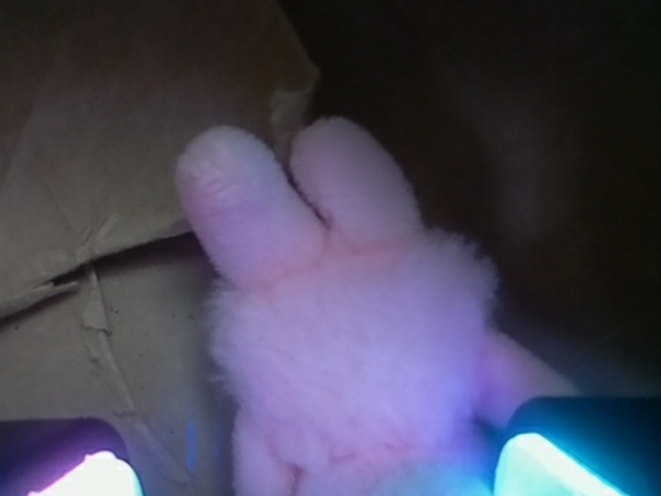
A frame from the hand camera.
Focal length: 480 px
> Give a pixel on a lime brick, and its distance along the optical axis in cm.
not found
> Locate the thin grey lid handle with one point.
not in this picture
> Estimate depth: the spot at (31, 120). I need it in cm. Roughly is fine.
roughly 9 centimetres
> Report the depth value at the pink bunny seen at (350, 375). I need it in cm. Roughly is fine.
roughly 6 centimetres
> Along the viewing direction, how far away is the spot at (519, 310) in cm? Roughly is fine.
roughly 9 centimetres
